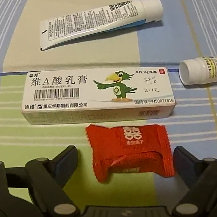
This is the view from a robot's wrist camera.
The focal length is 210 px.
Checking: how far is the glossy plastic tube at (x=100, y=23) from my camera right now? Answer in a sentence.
The camera is separated from the glossy plastic tube at (x=100, y=23) by 21.1 centimeters.

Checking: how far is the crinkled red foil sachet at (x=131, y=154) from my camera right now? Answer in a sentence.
The camera is separated from the crinkled red foil sachet at (x=131, y=154) by 15.2 centimeters.

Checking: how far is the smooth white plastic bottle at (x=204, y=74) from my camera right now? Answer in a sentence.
The camera is separated from the smooth white plastic bottle at (x=204, y=74) by 18.4 centimeters.

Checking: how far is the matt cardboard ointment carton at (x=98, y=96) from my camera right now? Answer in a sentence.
The camera is separated from the matt cardboard ointment carton at (x=98, y=96) by 16.8 centimeters.

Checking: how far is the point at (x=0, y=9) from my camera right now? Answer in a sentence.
The camera is separated from the point at (x=0, y=9) by 24.1 centimeters.

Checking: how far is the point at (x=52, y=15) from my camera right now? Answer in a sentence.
The camera is separated from the point at (x=52, y=15) by 23.5 centimeters.

